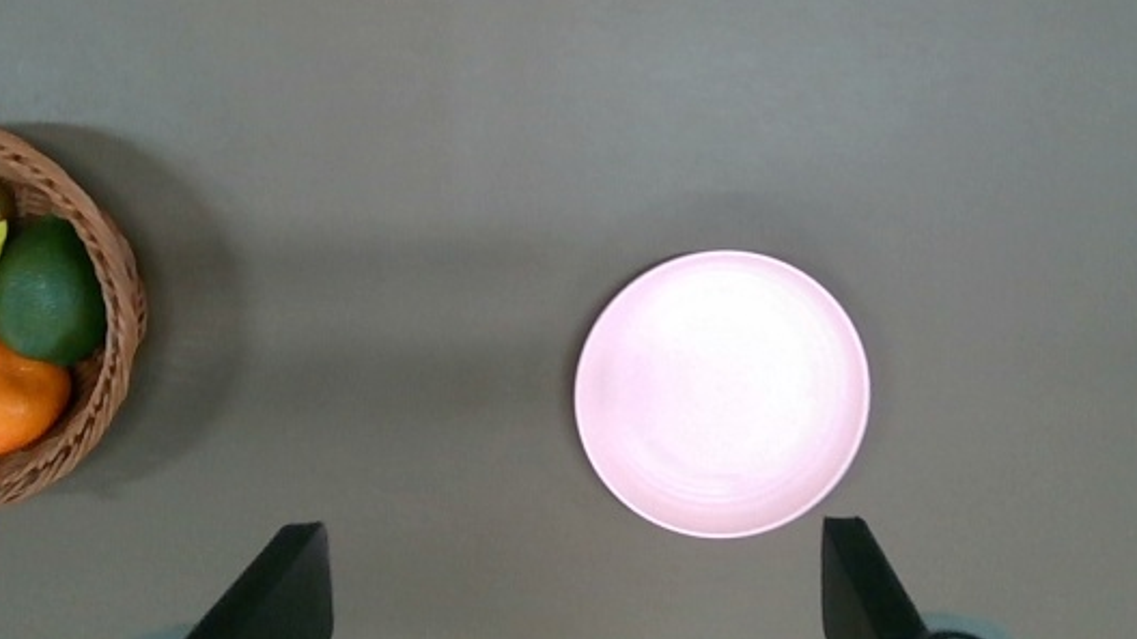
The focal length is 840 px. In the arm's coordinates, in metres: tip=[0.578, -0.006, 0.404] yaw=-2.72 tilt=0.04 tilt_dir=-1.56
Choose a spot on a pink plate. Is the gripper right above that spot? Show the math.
Pink plate: at (724, 379)
Where the gripper would land: (601, 271)
Gap right in the image: about 0.084 m
Gap up in the image: about -0.075 m
Image right, in the arm's axes = (cos(yaw), sin(yaw)) = (cos(-2.72), sin(-2.72)) = (-0.912, -0.409)
Image up, in the arm's axes = (-sin(yaw), cos(yaw)) = (0.409, -0.912)
Move = gap right * image right + gap up * image up = 0.084 * (-0.912, -0.409) + (-0.075) * (0.409, -0.912) = (-0.107, 0.034) m
Target = tip + move = (0.578, -0.006) + (-0.107, 0.034) = (0.471, 0.028) m
Length of the move = sqrt((-0.107)^2 + 0.034^2) = 0.112 m
Lined up (within 0.02 m)? 0.112 >= 0.02, so no
